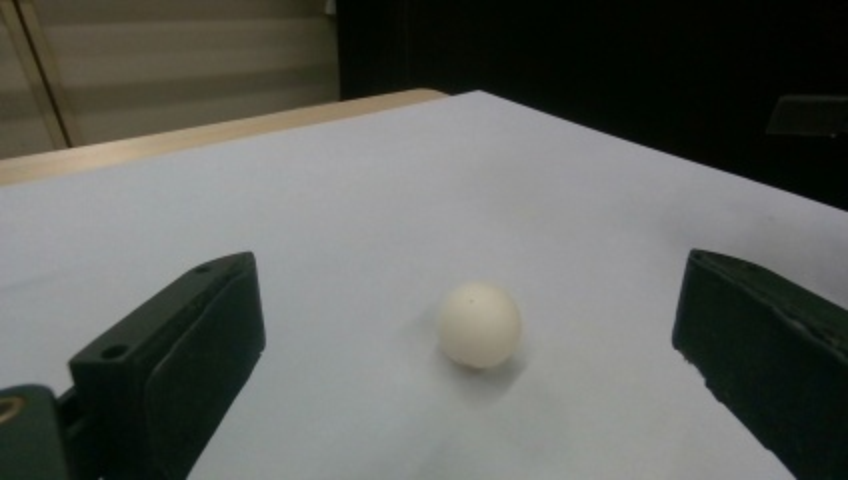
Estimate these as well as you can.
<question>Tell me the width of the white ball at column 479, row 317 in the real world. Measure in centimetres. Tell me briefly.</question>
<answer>The white ball at column 479, row 317 is approximately 3.7 centimetres in width.</answer>
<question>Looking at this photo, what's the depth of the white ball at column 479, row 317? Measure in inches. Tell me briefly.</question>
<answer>The white ball at column 479, row 317 appears at a camera distance of 7.4 inches.</answer>
